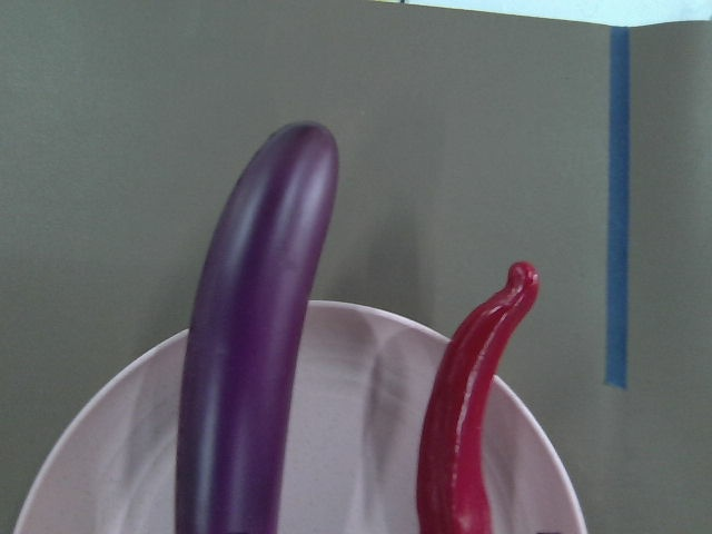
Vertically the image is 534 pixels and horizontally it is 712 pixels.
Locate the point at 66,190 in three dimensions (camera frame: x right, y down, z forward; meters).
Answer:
(-0.147, -0.040, 0.261)

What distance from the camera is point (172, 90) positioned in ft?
0.896

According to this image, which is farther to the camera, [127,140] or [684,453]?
[127,140]

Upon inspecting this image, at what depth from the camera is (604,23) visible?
0.929 feet

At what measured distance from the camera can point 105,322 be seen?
9.73 inches

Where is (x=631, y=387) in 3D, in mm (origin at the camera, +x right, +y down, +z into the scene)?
(126, 54, 238)

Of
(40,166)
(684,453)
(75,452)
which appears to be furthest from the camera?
(40,166)

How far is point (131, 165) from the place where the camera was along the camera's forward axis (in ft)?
0.867

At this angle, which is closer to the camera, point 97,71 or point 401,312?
point 401,312

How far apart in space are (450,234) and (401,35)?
11.4 cm

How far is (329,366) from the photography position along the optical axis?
230mm

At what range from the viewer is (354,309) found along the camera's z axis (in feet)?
0.717

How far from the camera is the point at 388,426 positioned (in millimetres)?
227

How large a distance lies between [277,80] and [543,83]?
0.460 feet

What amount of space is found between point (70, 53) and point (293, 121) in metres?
0.128

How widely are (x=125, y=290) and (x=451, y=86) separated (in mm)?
195

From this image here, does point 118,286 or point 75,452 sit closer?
point 75,452

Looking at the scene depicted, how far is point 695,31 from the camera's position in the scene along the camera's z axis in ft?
0.913

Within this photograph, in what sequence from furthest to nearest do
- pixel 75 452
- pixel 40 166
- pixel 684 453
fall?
pixel 40 166
pixel 684 453
pixel 75 452

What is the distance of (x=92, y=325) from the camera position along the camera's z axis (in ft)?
0.809

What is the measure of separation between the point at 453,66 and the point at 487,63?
0.018 m

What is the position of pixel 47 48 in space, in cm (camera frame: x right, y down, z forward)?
(-16.8, -12.0, 27.9)

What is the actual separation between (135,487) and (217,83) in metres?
0.200
